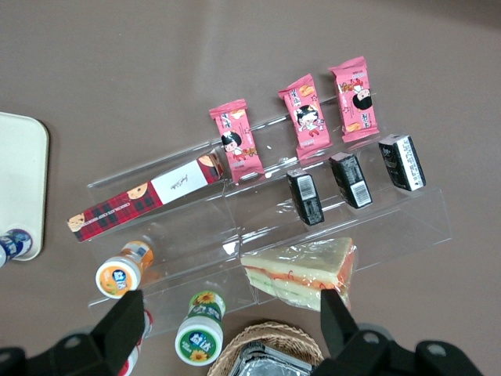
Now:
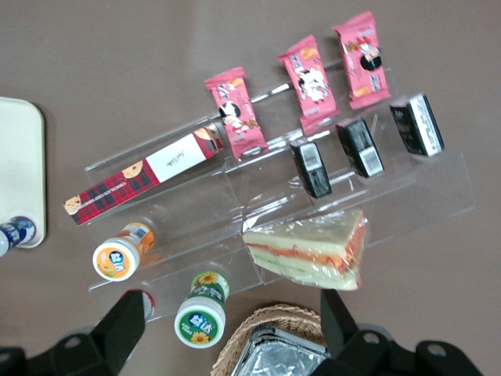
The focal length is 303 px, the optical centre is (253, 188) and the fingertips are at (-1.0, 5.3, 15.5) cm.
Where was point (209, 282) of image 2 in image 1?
[207, 301]
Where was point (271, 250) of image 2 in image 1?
[267, 273]
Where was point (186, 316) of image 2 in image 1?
[187, 335]
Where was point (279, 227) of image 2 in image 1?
[275, 252]
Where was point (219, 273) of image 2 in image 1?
[216, 293]
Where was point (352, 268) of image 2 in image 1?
[343, 294]
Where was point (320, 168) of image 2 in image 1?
[314, 197]
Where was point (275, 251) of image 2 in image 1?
[272, 274]
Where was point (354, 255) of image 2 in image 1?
[344, 281]
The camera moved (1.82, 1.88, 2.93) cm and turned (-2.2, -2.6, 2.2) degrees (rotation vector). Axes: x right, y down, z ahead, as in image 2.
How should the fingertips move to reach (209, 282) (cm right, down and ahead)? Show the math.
In image 1: (207, 301)
Lens distortion: small
Corrected for the turn = (207, 301) rotated by (2.2, 2.6, -2.2) degrees = (226, 289)
Shift in x = 226 - 209 = 17 px
Pixels from centre = 226 - 253 = -27 px
Depth = (focal length · move right - pixels from centre · move ahead) / shift = (303 · 1.82 - (-27) · 2.93) / 17 = (551.46 - (-79.11)) / 17 = 630.57 / 17 = 37.1 cm
Right of the camera = (x - centre x) · depth / focal length = (209 - 253) · 37.1 / 303 = -5.4 cm
Down from the camera = (y - centre y) · depth / focal length = (282 - 188) · 37.1 / 303 = 11.5 cm
Offset = (right, down, depth) - fingertips = (-5.4, 11.5, 37.1) - (-1.0, 5.3, 15.5) = (-4.4, 6.2, 21.6) cm
Is that point where the fingertips would close? no
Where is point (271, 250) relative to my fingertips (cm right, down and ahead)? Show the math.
In image 1: (267, 273)
Lens distortion: small
Corrected for the turn = (267, 273) rotated by (2.2, 2.6, -2.2) degrees = (284, 260)
Shift in x = 284 - 271 = 13 px
Pixels from centre = 284 - 253 = 31 px
Depth = (focal length · move right - pixels from centre · move ahead) / shift = (303 · 1.82 - 31 · 2.93) / 13 = (551.46 - 90.83) / 13 = 460.63 / 13 = 35.4 cm
Right of the camera = (x - centre x) · depth / focal length = (271 - 253) · 35.4 / 303 = 2.1 cm
Down from the camera = (y - centre y) · depth / focal length = (250 - 188) · 35.4 / 303 = 7.2 cm
Offset = (right, down, depth) - fingertips = (2.1, 7.2, 35.4) - (-1.0, 5.3, 15.5) = (3.1, 1.9, 19.9) cm
Is that point where the fingertips would close? no
